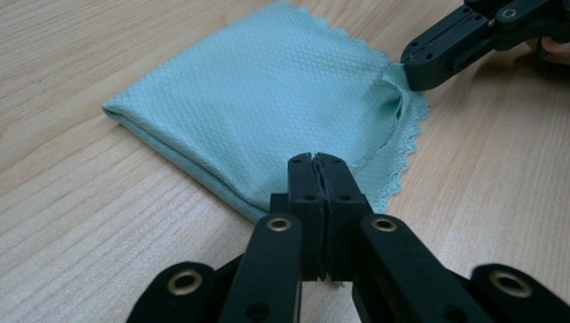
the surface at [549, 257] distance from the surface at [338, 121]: 11.2 cm.
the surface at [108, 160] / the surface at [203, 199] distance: 4.5 cm.
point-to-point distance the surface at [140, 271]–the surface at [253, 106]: 7.9 cm.
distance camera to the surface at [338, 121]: 14.4 cm.
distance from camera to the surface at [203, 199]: 12.0 cm.
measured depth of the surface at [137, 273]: 10.3 cm.
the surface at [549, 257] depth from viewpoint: 12.9 cm.
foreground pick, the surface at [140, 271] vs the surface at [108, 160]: The surface at [140, 271].
